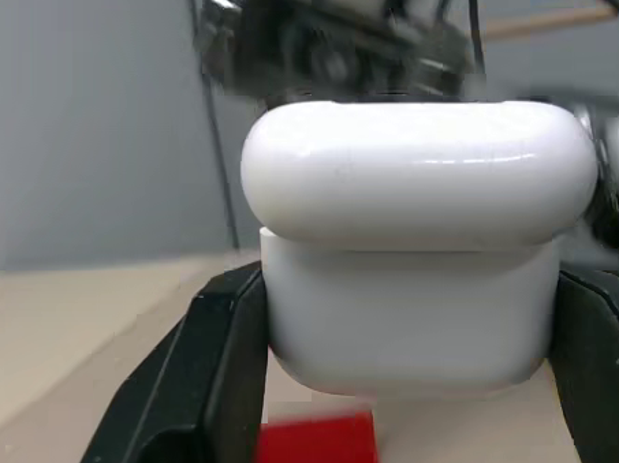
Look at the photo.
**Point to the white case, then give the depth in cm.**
417,249, 7.8 centimetres

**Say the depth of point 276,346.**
9.3 centimetres

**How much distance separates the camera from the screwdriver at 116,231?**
This photo doesn't show any screwdriver.

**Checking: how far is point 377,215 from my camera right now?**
7.4 centimetres

